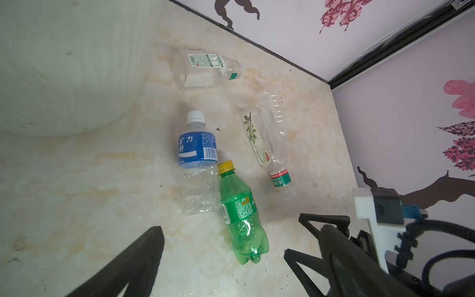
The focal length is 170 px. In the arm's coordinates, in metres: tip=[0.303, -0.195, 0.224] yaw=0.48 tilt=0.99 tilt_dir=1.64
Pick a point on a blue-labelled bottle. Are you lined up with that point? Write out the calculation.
Blue-labelled bottle: at (198, 151)
Where the gripper would land if lowered straight down: (168, 226)
Error right in the image ≈ 0.018 m
Error up in the image ≈ 0.099 m
Image right, in the arm's axes = (cos(yaw), sin(yaw)) = (cos(0.48), sin(0.48)) = (0.887, 0.462)
Image up, in the arm's axes = (-sin(yaw), cos(yaw)) = (-0.462, 0.887)
Move = error right × image right + error up × image up = 0.018 × (0.887, 0.462) + 0.099 × (-0.462, 0.887) = (-0.030, 0.096) m
Target = tip + move = (0.303, -0.195) + (-0.030, 0.096) = (0.273, -0.099) m
Length of the move = √((-0.030)² + 0.096²) = 0.101 m
Lined up (within 0.02 m)? 0.101 ≥ 0.02, so no
